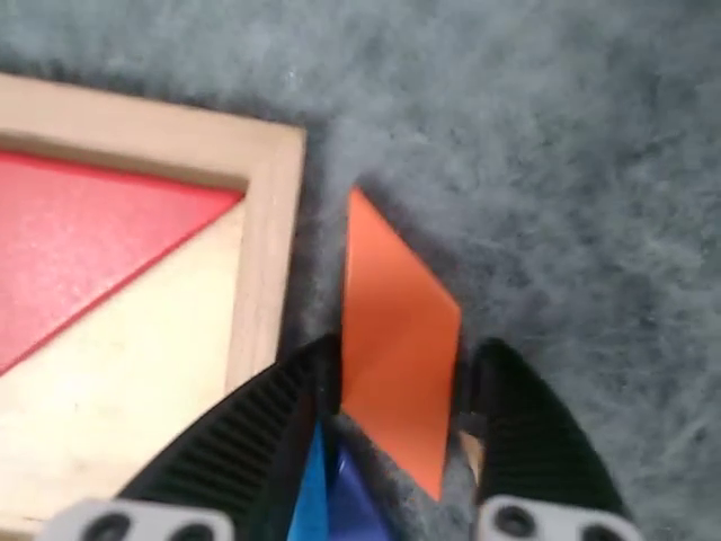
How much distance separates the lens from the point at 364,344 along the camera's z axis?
0.373ft

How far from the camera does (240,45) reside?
0.10 m

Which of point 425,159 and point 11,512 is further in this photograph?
point 11,512

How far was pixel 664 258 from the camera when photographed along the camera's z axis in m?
0.11

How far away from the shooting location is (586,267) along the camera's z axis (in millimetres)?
112

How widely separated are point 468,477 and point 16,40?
139 millimetres

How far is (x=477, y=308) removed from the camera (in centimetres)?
11.5

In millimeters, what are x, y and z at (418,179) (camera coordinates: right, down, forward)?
(10, -19, 107)

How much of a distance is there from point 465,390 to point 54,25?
11.7 cm

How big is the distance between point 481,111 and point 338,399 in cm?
7.1

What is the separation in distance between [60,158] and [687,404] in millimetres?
150

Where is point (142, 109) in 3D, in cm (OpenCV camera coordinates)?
(-4.4, -3.1, 9.8)

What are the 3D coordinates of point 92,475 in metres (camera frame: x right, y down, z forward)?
(-0.068, 0.050, 0.125)

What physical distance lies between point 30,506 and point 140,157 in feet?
0.31

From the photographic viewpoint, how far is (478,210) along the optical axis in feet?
0.36

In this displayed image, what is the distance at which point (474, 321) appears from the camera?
11.6 cm

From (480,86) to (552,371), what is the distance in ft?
0.22

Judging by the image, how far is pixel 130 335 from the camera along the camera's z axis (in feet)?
0.38

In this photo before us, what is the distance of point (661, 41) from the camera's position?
0.327ft
